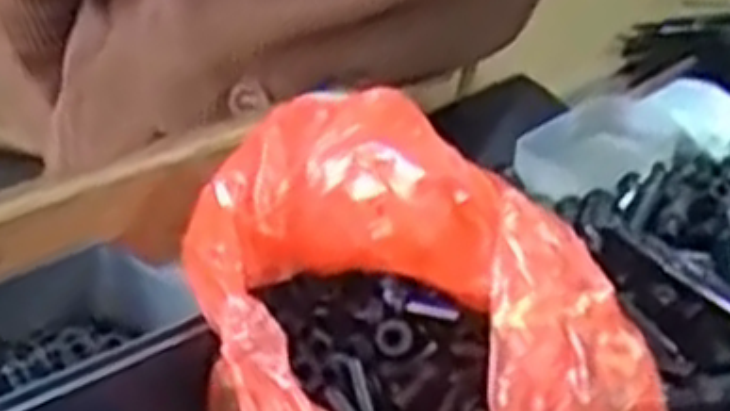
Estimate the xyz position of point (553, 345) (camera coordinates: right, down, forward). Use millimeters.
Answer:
(89, 67, 614)

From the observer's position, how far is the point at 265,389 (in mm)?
572

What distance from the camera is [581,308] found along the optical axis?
619 mm

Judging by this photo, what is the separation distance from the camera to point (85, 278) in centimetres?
68.3

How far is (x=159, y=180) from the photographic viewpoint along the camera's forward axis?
70.6cm

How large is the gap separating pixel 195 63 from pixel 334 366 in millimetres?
261

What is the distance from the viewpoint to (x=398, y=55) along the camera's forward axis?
85.4 centimetres

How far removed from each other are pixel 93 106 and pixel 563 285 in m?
0.35

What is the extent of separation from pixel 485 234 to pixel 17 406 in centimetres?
24.1

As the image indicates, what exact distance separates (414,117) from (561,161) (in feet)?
0.75

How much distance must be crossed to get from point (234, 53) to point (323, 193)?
176mm

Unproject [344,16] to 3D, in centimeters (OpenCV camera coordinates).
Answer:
(-1.3, -11.9, 81.2)

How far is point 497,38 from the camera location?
2.907 feet

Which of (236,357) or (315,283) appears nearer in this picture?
(236,357)

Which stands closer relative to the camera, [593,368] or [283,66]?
[593,368]

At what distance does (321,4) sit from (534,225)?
244 mm

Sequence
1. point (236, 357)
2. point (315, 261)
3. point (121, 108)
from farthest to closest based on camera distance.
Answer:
point (121, 108) > point (315, 261) > point (236, 357)

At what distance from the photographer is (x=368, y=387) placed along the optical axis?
2.089 feet

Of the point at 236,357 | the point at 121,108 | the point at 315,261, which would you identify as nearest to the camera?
the point at 236,357

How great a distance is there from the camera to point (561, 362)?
2.003ft

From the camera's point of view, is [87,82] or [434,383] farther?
[87,82]

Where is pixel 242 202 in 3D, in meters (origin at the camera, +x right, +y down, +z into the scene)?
(-0.063, -0.002, 0.654)

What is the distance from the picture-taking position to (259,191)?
0.66 m
